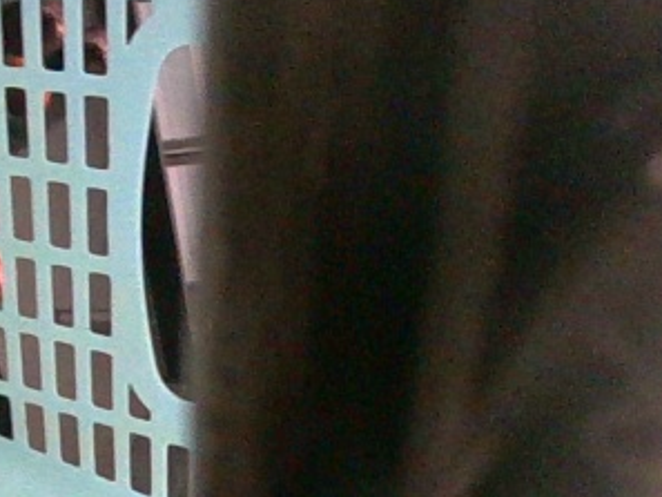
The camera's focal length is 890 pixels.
Q1. How far is pixel <270, 275> from me, looking through this camera? Answer in cm. Digits only.
A1. 6.4

Q2. Let me know the depth of pixel <43, 85>. Answer in cm. Digits only.
A2. 26.9

Q3. In this picture, how far from the camera is the dark brown-grey bar at <487, 359>? Answer in cm. Digits only.
A3. 6.3

Q4. How far is pixel <103, 239> from where the picture was taken? Answer in cm. Digits only.
A4. 27.5

